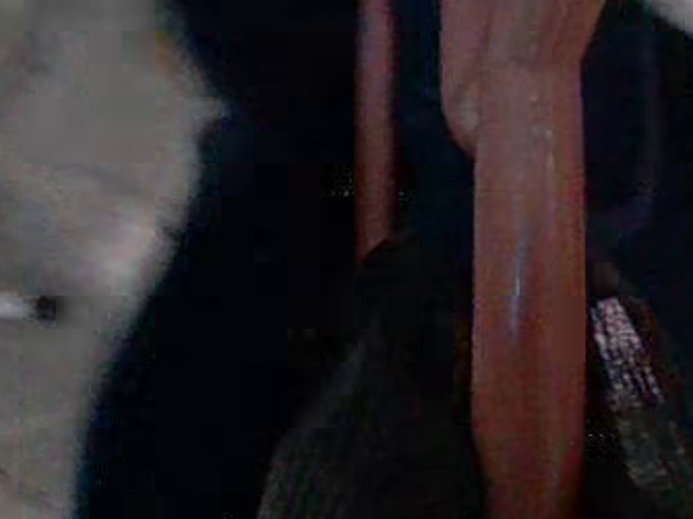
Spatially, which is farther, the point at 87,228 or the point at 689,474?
the point at 87,228

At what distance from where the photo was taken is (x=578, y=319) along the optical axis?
6.3cm

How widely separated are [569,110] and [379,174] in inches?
1.89

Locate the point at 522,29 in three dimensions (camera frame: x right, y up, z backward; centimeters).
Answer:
(1.4, 1.8, -6.4)

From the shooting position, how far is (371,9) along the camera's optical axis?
120 millimetres

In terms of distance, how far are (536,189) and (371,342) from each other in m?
0.018

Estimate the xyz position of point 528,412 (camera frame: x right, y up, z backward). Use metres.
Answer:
(0.014, -0.011, -0.062)

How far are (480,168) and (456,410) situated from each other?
0.019 metres

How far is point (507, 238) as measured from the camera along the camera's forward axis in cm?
6.3

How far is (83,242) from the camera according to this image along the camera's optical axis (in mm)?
934

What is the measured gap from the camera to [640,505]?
5.7 cm

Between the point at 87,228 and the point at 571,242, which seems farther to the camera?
the point at 87,228

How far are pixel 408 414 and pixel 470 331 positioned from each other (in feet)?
0.034

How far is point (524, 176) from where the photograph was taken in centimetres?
6.3

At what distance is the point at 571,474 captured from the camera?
6.2 centimetres

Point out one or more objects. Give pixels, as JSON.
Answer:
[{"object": "navy cloth", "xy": [257, 180]}]

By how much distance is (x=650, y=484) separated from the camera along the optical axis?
0.188 ft
